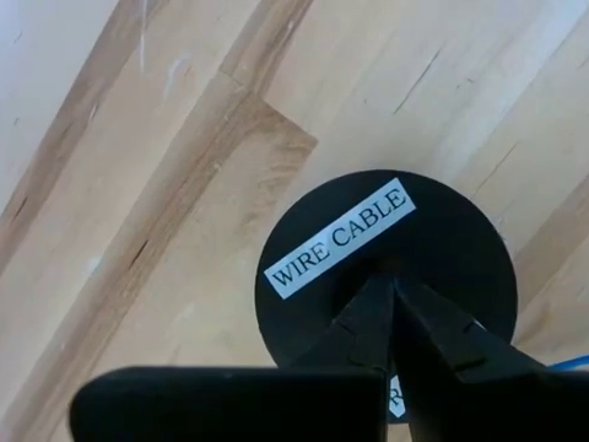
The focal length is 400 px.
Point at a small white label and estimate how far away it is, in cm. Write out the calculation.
Position in the image: (373, 215)
Edges: (273, 287), (405, 193)
Size in the image = √((405 - 273)² + (287 - 193)²) = 162 px
Physical size ≈ 4.6 cm
Distance from the camera = focal length · physical size / size in the image = 400 · 4.6 / 162 = 11.4 cm
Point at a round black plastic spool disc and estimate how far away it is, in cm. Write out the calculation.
Position in the image: (442, 244)
Edges: (257, 275), (505, 248)
Size in the image = √((505 - 257)² + (275 - 248)²) = 249 px
Physical size ≈ 7.1 cm
Distance from the camera = focal length · physical size / size in the image = 400 · 7.1 / 249 = 11.4 cm
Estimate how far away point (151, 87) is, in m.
0.137
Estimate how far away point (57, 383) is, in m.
0.147
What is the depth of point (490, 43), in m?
0.124
